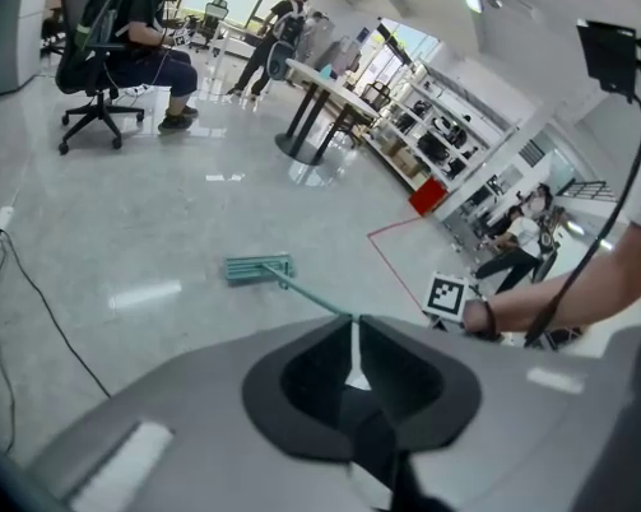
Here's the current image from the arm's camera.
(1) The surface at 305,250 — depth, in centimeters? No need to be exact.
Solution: 110 centimeters
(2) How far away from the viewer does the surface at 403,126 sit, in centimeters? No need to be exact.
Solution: 269 centimeters
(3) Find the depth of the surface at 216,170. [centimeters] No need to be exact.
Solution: 109 centimeters
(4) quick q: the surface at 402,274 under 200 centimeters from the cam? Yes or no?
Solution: Yes
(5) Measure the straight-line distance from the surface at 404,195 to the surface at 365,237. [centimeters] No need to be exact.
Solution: 142 centimeters
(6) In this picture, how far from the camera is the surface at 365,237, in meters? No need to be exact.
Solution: 1.43 meters
